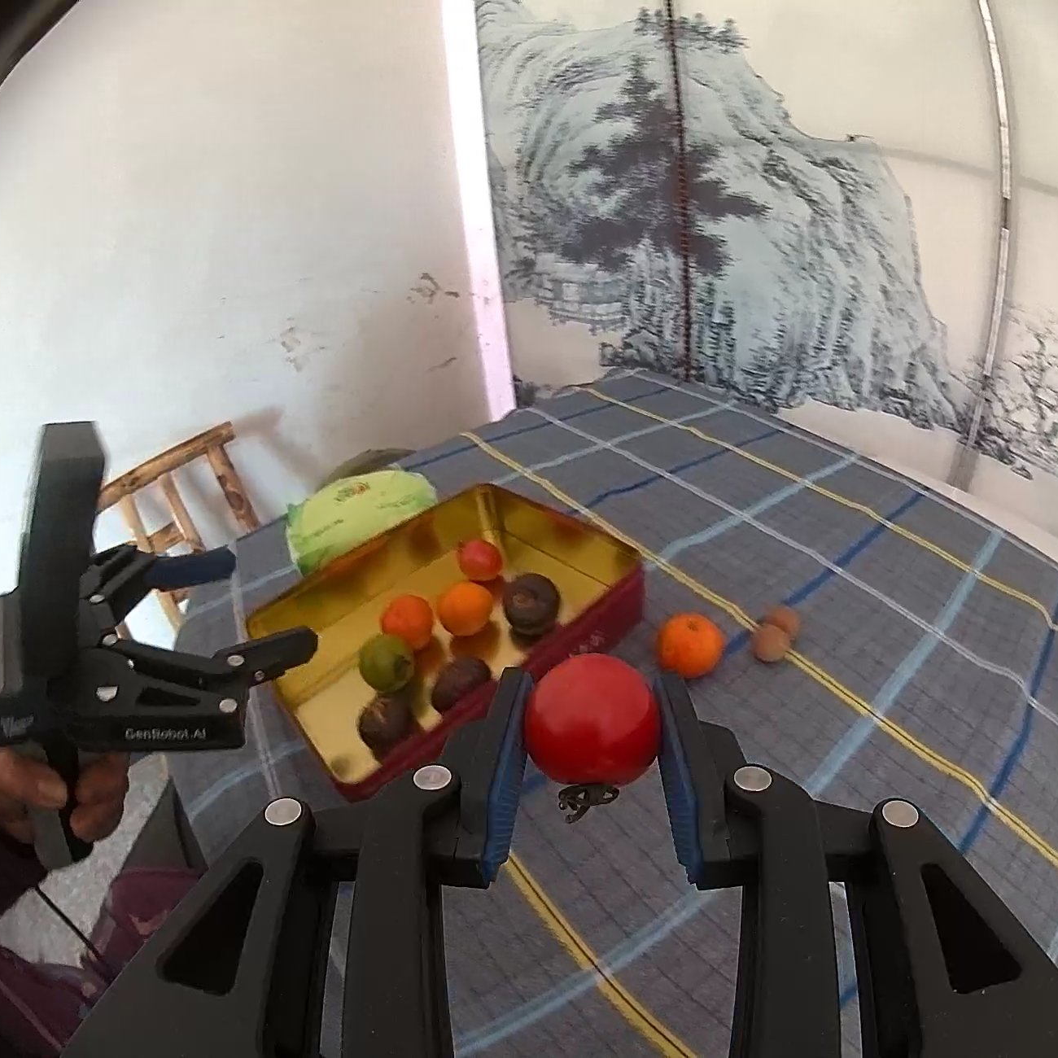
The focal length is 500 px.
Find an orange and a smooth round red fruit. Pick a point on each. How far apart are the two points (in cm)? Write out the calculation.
Orange: pixel (688, 648), depth ≈ 29.2 cm
Smooth round red fruit: pixel (593, 714), depth ≈ 10.6 cm
Offset across the image ≈ 6.3 cm
Depth offset = 29.2 − 10.6 = 18.6 cm
Total distance = √(offset across the image² + depth offset²) = √(6.3² + 18.6²) = 19.6 cm
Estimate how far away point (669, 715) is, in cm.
10.3
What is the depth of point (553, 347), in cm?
102.2
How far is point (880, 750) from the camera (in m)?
0.25
